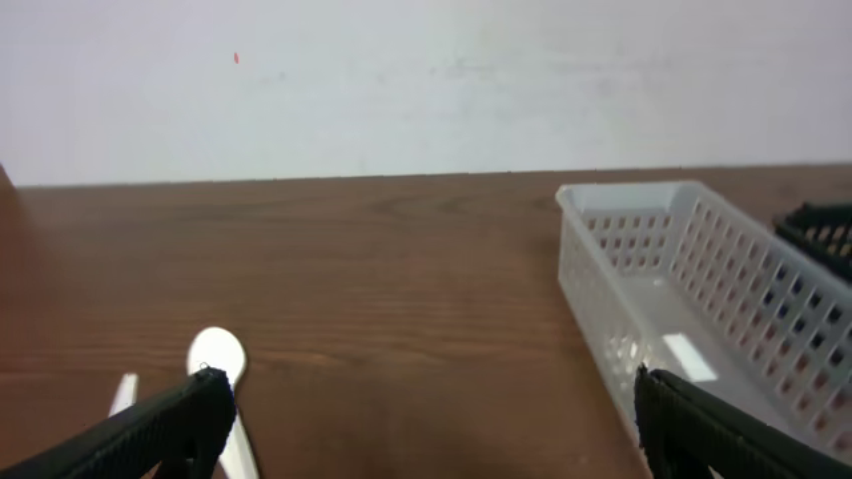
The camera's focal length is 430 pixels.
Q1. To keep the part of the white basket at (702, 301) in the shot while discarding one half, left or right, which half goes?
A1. left

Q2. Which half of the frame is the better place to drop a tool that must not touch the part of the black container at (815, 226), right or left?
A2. left

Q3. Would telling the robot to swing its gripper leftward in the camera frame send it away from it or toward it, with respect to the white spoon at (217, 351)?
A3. toward it

